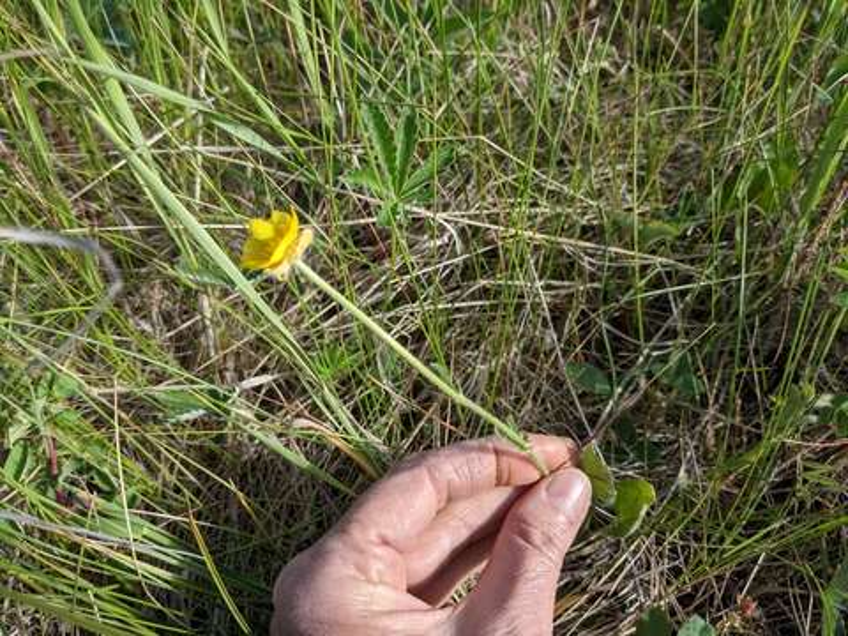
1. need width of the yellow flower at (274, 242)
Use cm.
2.1cm.
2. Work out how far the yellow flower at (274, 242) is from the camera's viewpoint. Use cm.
43.2cm.
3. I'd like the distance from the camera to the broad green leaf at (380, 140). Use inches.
21.3in.
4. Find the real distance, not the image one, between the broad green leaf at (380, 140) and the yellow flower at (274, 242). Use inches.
4.8in.
